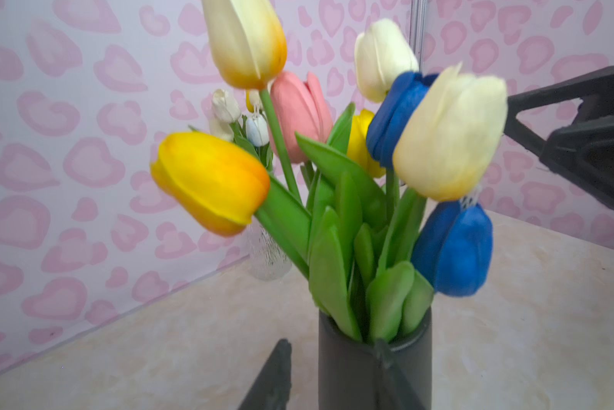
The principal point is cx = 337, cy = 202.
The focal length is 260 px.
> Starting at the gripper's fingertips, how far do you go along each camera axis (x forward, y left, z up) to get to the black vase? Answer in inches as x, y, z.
(1.8, -1.8, -1.0)
